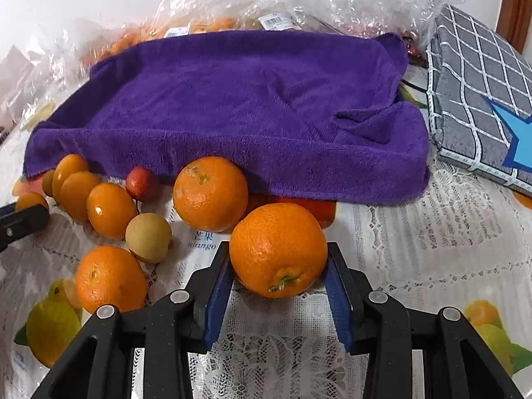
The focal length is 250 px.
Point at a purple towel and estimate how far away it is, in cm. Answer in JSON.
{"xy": [232, 110], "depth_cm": 20.9}
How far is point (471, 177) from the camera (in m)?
0.156
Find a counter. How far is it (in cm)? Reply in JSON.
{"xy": [418, 246], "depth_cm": 12.7}
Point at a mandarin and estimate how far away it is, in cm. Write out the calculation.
Location: (277, 249)
Opposite edges: (232, 266), (324, 235)
Size in the image = √((324 − 232)² + (266 − 235)²) = 97 px
Real size ≈ 4.0 cm
Distance from the camera = focal length × real size / size in the image = 250 × 4.0 / 97 = 10.3 cm
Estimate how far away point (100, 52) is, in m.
0.312
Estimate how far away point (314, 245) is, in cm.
9.9
